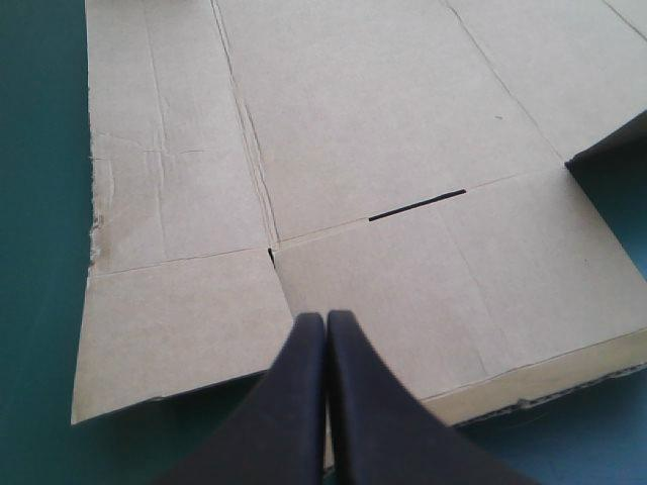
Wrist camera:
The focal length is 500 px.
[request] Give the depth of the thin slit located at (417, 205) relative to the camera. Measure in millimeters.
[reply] 297 mm.
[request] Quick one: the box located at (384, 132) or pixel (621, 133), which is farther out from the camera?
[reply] The box located at (384, 132).
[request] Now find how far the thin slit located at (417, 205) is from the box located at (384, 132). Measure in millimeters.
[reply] 60 mm.
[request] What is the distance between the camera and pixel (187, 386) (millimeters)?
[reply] 236 mm.
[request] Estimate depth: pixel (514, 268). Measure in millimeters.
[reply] 272 mm.
